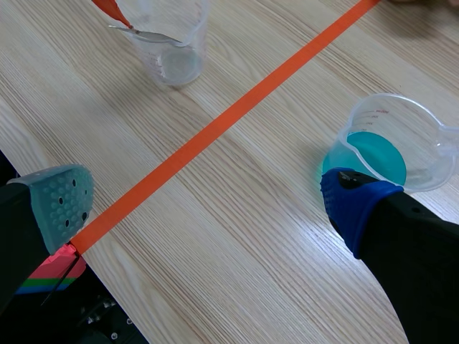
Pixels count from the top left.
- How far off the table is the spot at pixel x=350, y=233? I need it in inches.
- Its height is 8.1 inches.
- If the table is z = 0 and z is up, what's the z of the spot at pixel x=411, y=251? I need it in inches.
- It's 9.0 inches up.
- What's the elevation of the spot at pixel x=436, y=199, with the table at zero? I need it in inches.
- Its height is 0.0 inches.
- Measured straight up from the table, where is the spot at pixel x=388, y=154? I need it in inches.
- It's 1.6 inches up.
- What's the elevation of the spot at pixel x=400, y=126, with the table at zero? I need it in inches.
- It's 2.5 inches up.
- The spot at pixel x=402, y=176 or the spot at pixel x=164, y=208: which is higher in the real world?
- It's the spot at pixel x=402, y=176.
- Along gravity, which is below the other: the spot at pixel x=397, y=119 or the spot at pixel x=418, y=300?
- The spot at pixel x=397, y=119 is lower.
